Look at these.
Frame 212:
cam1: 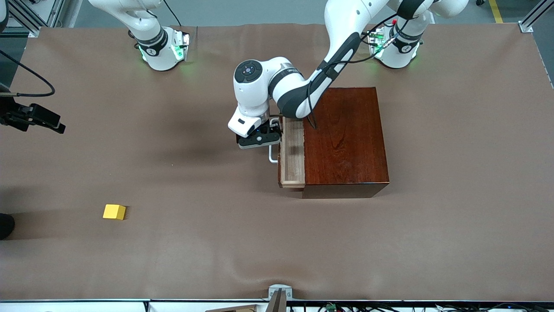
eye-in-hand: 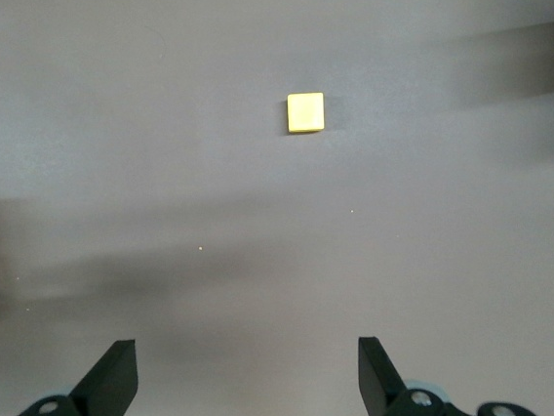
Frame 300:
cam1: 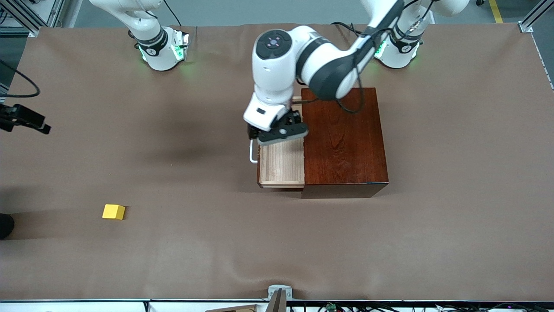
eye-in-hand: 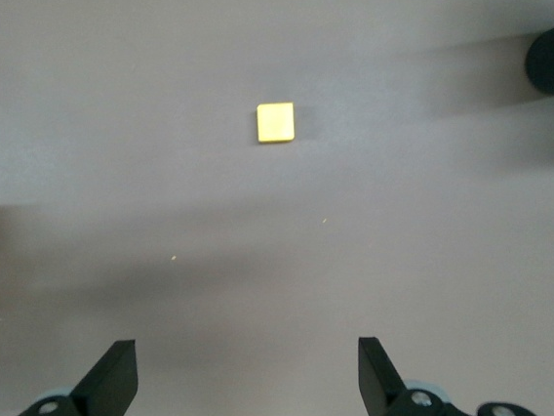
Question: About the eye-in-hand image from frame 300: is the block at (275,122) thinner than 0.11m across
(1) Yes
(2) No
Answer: 1

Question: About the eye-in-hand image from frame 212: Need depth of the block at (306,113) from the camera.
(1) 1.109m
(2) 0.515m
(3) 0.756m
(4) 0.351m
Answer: 2

